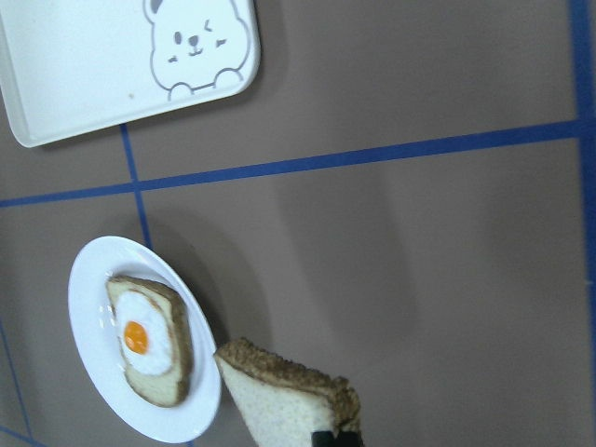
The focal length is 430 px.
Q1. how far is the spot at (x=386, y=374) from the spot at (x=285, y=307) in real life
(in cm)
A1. Estimated: 10.1 cm.

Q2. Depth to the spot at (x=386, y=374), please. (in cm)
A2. Maybe 34.0 cm.

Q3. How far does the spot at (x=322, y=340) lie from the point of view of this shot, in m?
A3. Estimated at 0.365 m.

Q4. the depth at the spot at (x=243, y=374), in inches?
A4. Estimated at 6.6 in.

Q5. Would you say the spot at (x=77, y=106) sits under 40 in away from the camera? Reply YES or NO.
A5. YES

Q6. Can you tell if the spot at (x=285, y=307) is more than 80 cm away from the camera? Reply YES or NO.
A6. NO

